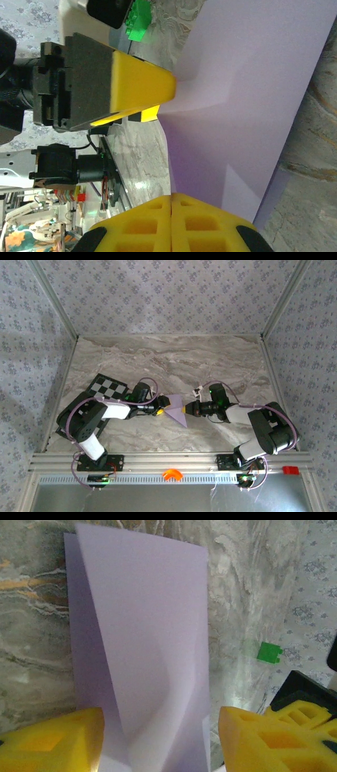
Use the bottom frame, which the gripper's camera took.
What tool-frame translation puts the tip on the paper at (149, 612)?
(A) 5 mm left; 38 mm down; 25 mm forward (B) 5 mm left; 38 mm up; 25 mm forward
(B) 5 mm left; 38 mm up; 25 mm forward
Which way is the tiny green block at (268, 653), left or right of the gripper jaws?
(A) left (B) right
(B) right
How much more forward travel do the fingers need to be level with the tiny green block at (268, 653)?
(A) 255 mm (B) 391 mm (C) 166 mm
(A) 255 mm
